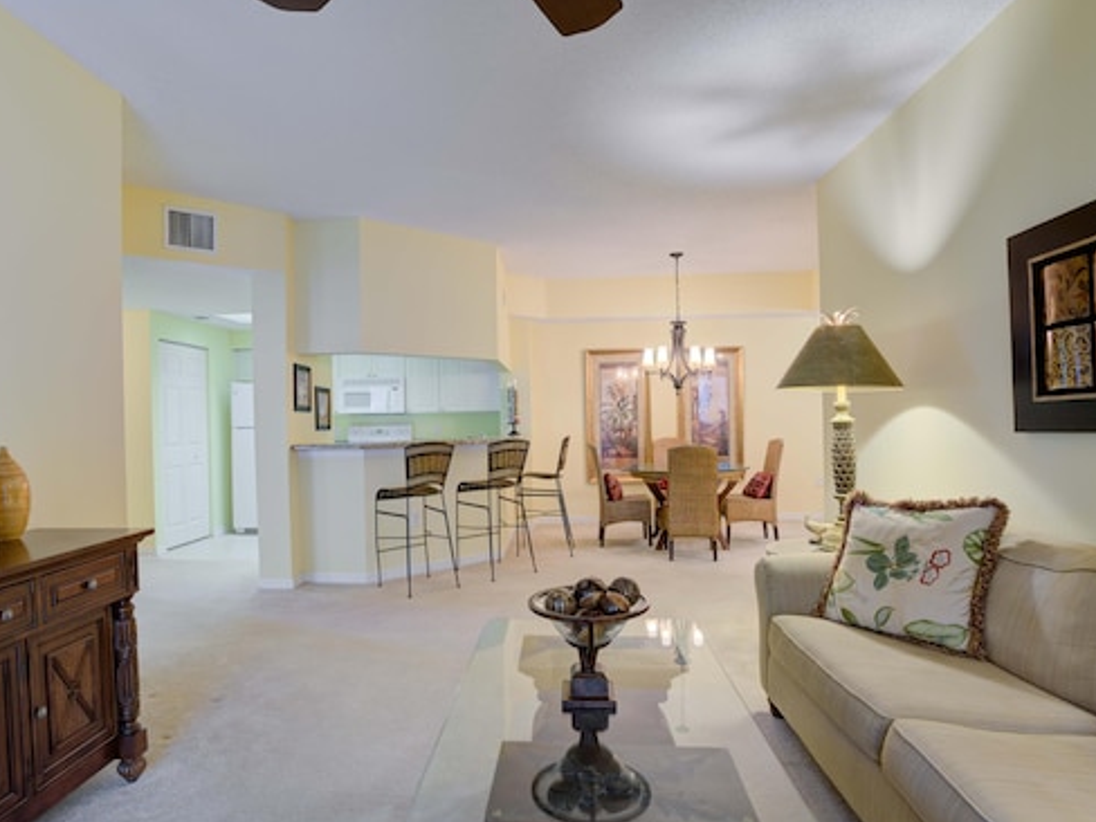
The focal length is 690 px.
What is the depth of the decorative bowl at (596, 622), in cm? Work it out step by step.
Edges: (529, 598), (645, 614)
True span ~ 28.0 cm
Apparent span = sqrt((645 - 529)**2 + (614 - 598)**2) = 117 px
Depth = focal length * true span / apparent span = 690 * 28.0 / 117 = 165.1 cm
